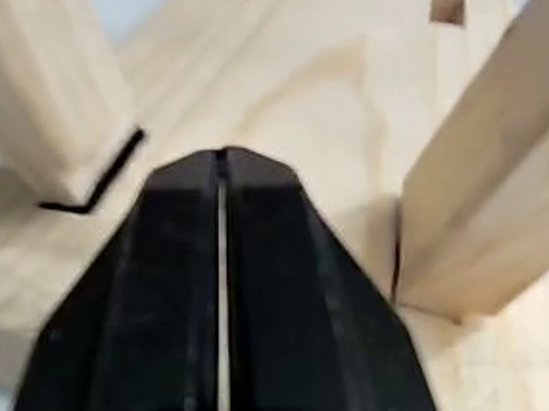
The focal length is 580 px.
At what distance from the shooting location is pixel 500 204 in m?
0.100

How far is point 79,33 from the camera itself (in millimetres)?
116

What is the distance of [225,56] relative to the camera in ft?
0.649

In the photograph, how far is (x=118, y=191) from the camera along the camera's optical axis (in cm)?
14.2

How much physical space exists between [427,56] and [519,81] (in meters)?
0.117

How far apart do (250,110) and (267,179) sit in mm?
93

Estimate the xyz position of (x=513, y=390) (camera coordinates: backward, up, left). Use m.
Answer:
(-0.116, -0.033, -0.042)

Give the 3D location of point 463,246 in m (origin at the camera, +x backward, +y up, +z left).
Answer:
(-0.110, -0.007, -0.033)

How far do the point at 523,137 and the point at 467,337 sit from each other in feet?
0.149

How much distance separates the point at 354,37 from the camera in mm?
215

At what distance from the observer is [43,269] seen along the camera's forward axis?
0.402 feet

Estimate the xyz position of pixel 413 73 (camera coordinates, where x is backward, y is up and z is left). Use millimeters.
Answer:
(-201, 45, -47)

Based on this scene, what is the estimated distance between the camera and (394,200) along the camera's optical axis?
0.151 m

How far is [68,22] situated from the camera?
0.364ft

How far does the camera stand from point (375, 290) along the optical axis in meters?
0.071
